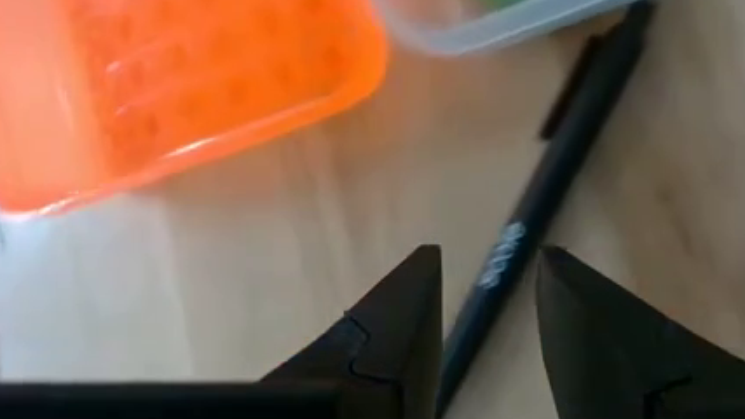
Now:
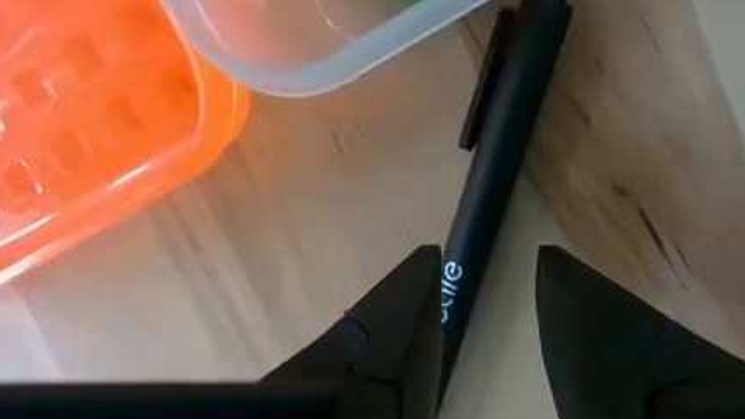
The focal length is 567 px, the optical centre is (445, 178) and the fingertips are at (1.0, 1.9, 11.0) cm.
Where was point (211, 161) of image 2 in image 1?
[345, 111]
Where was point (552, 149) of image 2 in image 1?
[612, 152]
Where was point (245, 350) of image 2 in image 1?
[329, 285]
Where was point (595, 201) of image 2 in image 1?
[640, 201]
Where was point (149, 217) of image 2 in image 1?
[280, 154]
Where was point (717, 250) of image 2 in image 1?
[738, 263]
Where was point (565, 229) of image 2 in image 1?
[612, 219]
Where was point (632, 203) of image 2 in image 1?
[671, 208]
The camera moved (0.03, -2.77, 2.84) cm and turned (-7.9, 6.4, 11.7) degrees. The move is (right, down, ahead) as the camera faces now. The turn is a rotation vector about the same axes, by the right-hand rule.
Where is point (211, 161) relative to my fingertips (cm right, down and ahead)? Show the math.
Match in image 1: (345, 111)
Lens distortion: small
Corrected for the turn = (345, 111) rotated by (7.9, -6.4, -11.7) degrees = (255, 57)
Shift in y = 57 − 161 = -104 px
Pixels from centre = 57 − 178 = -121 px
Depth = (focal length × move down − pixels from centre × move ahead) / shift = (567 × (-2.77) − (-121) × 2.84) / (-104) = (-1570.59 − (-343.64)) / (-104) = -1226.95 / (-104) = 11.8 cm
Right of the camera = (x − centre x) × depth / focal length = (211 − 445) × 11.8 / 567 = -4.9 cm
Down from the camera = (y − centre y) × depth / focal length = (161 − 178) × 11.8 / 567 = -0.4 cm
Offset = (right, down, depth) − fingertips = (-4.9, -0.4, 11.8) − (1.0, 1.9, 11.0) = (-5.9, -2.3, 0.8) cm
Would the fingertips close on that exact spot? no
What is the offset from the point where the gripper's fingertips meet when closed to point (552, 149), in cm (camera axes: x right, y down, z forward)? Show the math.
Match in image 1: (612, 152)
Lens distortion: small
Corrected for the turn = (612, 152) rotated by (7.9, -6.4, -11.7) degrees = (531, 48)
Shift in y = 48 − 149 = -101 px
Pixels from centre = 48 − 178 = -130 px
Depth = (focal length × move down − pixels from centre × move ahead) / shift = (567 × (-2.77) − (-130) × 2.84) / (-101) = (-1570.59 − (-369.2)) / (-101) = -1201.39 / (-101) = 11.9 cm
Right of the camera = (x − centre x) × depth / focal length = (552 − 445) × 11.9 / 567 = 2.2 cm
Down from the camera = (y − centre y) × depth / focal length = (149 − 178) × 11.9 / 567 = -0.6 cm
Offset = (right, down, depth) − fingertips = (2.2, -0.6, 11.9) − (1.0, 1.9, 11.0) = (1.2, -2.5, 0.9) cm
Would the fingertips close on that exact spot? no
